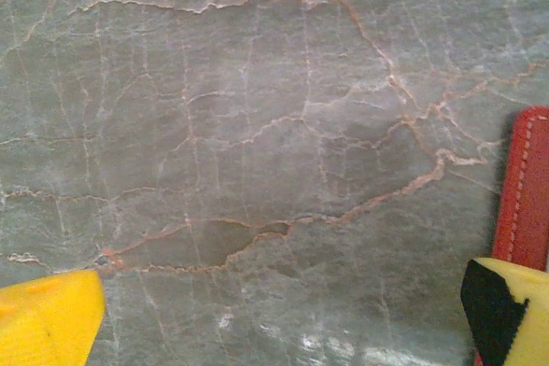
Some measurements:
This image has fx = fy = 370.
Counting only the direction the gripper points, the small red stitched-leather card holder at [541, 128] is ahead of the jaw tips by 30 millimetres.
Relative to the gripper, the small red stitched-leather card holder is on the right.
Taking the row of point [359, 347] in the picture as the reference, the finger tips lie above it.
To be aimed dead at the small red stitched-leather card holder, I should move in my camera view up.
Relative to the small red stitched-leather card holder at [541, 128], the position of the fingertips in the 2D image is lower.
